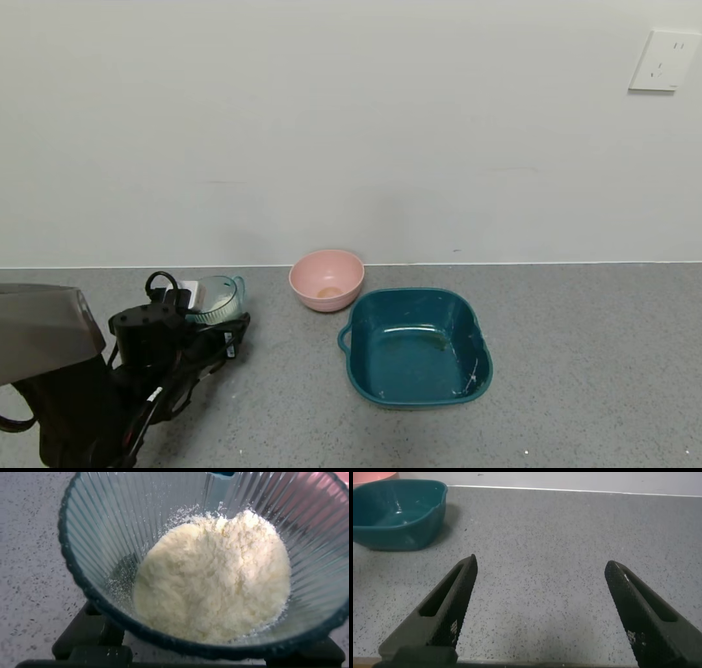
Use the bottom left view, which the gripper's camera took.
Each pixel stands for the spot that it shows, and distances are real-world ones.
distance from the point at column 11, row 509 to the point at column 25, row 555	4 inches.
distance from the point at column 47, row 577 to the point at column 36, row 602	1 inch.
distance from the point at column 14, row 526 to the point at column 16, row 622	6 inches.
camera proximity the point at column 11, row 509 vs the point at column 36, row 602	The point at column 36, row 602.
the point at column 25, row 555 depth from viewpoint	8 inches.
the point at column 45, row 646 observed depth	6 inches.
the point at column 47, row 577 range from camera	8 inches.
farther object (the point at column 14, row 526 | the point at column 16, row 622)	The point at column 14, row 526.
